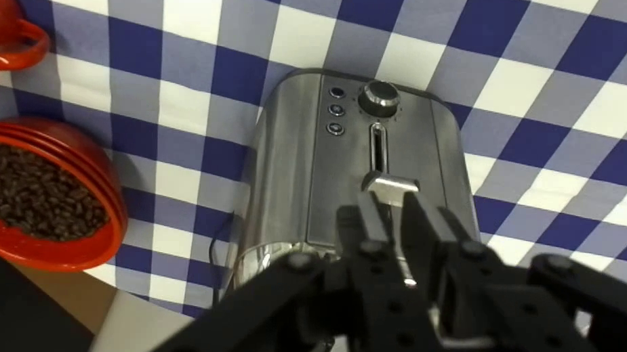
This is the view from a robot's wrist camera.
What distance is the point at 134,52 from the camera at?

38.0 cm

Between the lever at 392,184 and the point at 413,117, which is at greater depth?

the point at 413,117

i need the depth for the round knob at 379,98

33.1 cm

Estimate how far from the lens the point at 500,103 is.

38.6 cm

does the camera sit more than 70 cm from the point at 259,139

no

